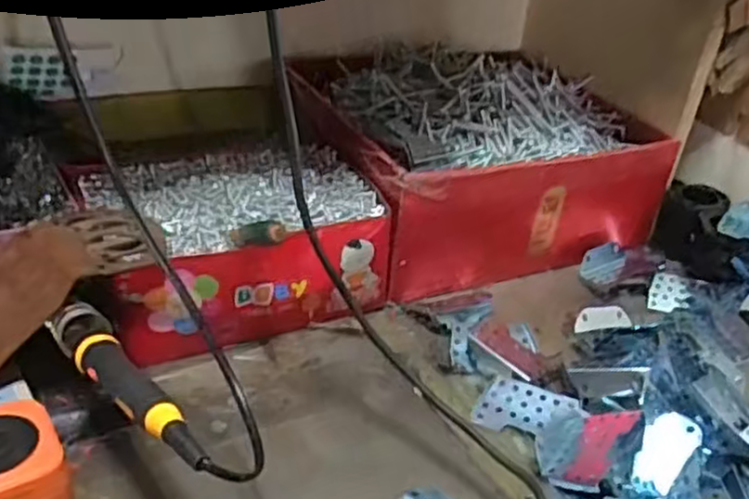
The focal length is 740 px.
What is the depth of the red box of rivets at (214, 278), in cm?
57.5
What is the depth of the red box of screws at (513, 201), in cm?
71.3
